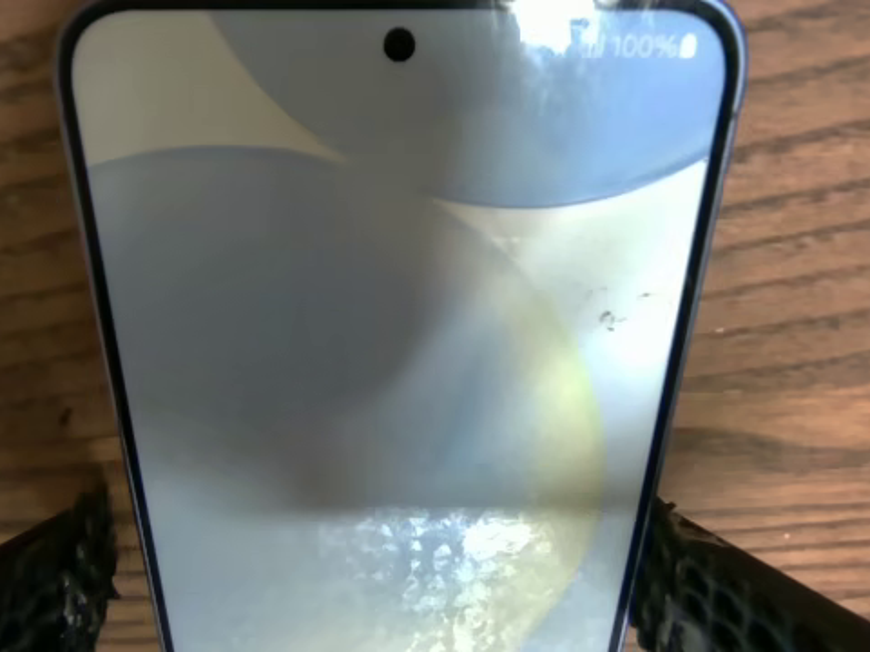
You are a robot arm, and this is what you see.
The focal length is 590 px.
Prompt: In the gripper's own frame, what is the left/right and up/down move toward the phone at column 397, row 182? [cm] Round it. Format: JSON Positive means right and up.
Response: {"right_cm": 0, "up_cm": 6}

